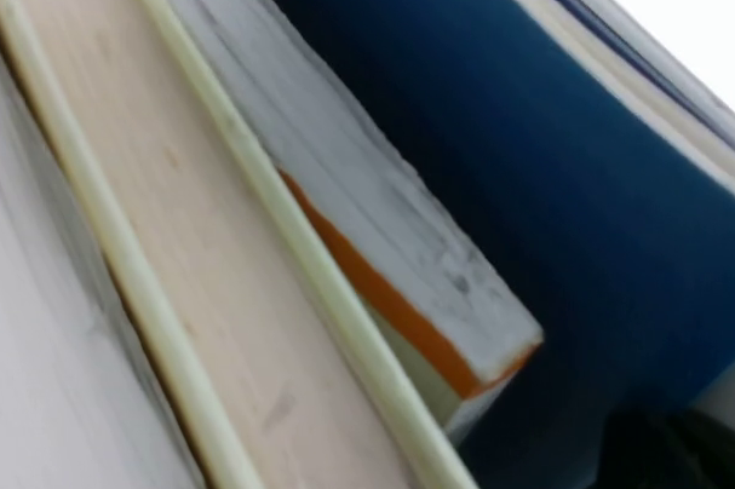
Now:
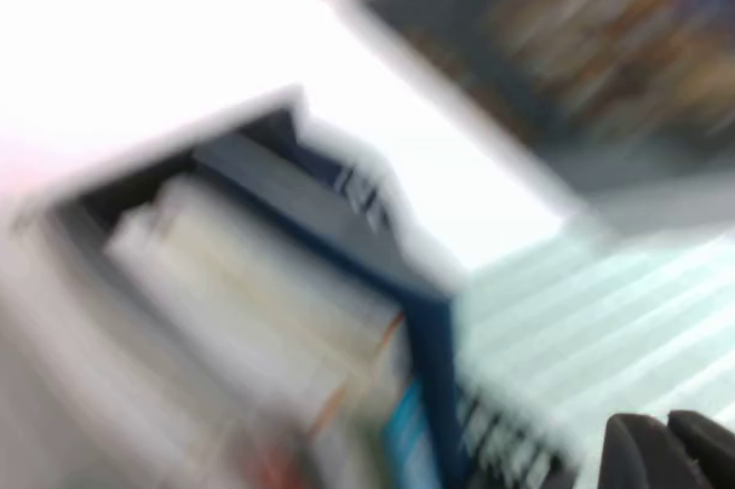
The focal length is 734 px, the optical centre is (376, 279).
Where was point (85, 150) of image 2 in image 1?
out of view
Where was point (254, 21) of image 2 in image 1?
out of view
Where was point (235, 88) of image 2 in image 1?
out of view
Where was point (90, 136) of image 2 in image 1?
out of view
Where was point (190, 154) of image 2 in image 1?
out of view
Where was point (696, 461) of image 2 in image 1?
on the gripper
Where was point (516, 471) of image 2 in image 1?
out of view
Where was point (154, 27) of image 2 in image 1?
out of view
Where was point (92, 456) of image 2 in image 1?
out of view
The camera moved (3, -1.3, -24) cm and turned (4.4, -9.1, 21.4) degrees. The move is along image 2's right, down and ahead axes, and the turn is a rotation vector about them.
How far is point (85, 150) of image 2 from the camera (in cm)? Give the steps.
In image 1: out of view, so can't triangulate
Depth ≈ 63.1 cm
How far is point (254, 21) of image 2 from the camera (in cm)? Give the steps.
In image 1: out of view, so can't triangulate
Depth ≈ 69.5 cm
